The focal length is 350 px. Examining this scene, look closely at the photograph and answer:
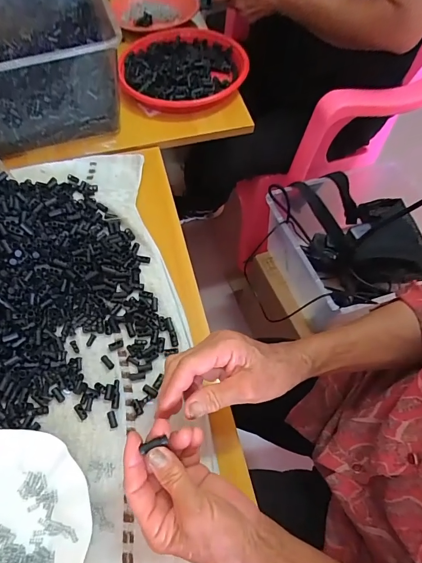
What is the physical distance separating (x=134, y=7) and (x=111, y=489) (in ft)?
3.21

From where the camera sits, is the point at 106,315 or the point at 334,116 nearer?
the point at 106,315

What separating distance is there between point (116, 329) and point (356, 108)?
1.964 feet

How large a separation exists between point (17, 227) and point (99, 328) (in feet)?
0.56

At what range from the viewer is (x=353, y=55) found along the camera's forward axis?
0.78 meters

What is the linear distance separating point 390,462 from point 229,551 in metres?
0.18

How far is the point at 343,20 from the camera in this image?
0.75 metres

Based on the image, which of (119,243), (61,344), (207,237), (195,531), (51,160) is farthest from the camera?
(207,237)

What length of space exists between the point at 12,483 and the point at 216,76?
0.75 metres

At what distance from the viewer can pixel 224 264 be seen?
3.660ft

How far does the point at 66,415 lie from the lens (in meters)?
0.37

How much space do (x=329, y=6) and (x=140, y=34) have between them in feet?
1.20

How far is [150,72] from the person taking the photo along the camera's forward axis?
0.71 m

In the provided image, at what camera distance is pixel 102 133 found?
2.085 ft

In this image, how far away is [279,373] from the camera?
0.32 meters

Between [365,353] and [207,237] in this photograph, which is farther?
[207,237]

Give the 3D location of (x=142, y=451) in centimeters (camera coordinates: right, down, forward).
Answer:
(-5.8, 14.2, 26.5)

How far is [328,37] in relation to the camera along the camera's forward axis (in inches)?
30.50

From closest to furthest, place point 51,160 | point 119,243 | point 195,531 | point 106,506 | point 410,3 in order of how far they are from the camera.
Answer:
point 195,531 < point 106,506 < point 119,243 < point 51,160 < point 410,3

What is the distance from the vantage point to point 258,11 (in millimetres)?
777

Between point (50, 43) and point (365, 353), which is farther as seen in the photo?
point (50, 43)

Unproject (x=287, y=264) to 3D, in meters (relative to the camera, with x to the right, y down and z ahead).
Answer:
(0.153, -0.022, 0.804)

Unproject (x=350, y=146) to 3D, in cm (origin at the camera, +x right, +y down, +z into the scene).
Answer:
(29.5, -28.0, 89.5)
